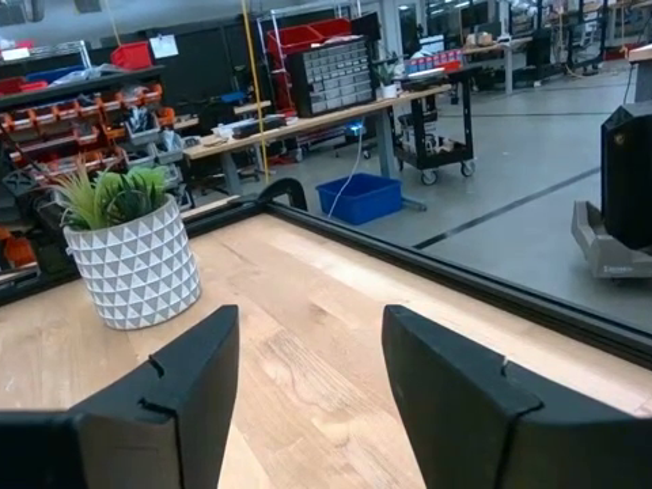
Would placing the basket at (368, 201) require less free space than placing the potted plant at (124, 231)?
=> No
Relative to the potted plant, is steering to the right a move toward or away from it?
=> Away from
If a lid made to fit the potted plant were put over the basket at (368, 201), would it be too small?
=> Yes
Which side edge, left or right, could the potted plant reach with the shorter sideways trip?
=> Left
